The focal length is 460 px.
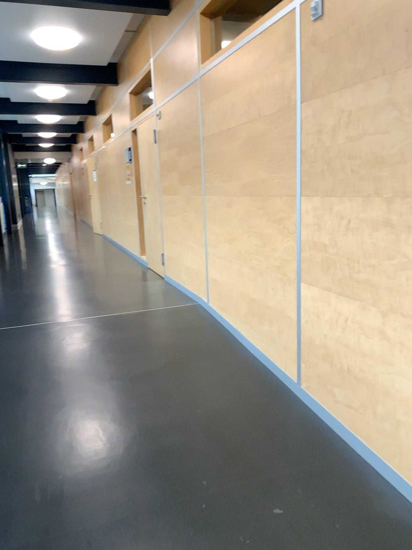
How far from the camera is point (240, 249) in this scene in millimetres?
3408

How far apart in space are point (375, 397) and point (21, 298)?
370 centimetres

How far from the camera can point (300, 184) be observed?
2.55 metres

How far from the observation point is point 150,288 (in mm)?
4926

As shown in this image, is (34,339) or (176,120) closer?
(34,339)

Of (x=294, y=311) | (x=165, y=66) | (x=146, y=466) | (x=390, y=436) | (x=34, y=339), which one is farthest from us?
(x=165, y=66)

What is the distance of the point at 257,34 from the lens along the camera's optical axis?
9.20 ft

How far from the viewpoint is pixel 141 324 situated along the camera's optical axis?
13.2 feet

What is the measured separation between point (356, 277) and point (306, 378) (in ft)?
2.78

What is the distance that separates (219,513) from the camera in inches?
74.7

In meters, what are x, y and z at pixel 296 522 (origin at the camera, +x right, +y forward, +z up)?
(0.37, 1.86, -1.03)

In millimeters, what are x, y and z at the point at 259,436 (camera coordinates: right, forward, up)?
(288, 2408, -882)

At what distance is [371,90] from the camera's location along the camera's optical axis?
194cm

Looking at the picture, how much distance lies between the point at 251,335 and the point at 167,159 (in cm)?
239

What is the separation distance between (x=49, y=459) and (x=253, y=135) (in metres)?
2.26

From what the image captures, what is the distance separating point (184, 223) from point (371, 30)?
9.40ft

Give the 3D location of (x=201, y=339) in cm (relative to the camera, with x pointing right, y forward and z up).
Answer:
(-3, 367, -57)

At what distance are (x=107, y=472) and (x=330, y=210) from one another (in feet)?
5.50

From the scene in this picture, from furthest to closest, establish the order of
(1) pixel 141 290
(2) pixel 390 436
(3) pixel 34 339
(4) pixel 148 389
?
(1) pixel 141 290 → (3) pixel 34 339 → (4) pixel 148 389 → (2) pixel 390 436

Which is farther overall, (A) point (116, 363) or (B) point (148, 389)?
(A) point (116, 363)

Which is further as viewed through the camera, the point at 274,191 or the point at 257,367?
the point at 257,367

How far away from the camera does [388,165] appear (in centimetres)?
189

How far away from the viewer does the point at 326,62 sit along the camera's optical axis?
223cm
